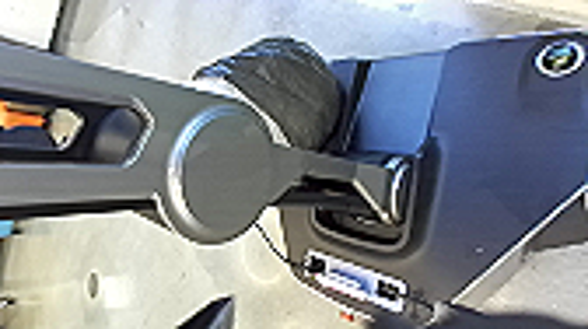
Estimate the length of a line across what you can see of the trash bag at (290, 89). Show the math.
True size ≈ 21.2 cm
Edge pixels: (240, 53), (334, 120)
Size in the image = sqrt((334 - 240)^2 + (120 - 53)^2) = 115 px
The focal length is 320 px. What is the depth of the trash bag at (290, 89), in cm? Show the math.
Distance from the camera = focal length * true size / size in the image = 320 * 21.2 / 115 = 59.0 cm
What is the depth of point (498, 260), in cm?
46.0
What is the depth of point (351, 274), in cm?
60.1
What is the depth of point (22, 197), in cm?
17.9
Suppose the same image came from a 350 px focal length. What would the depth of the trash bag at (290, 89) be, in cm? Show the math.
Distance from the camera = focal length * true size / size in the image = 350 * 21.2 / 115 = 64.5 cm
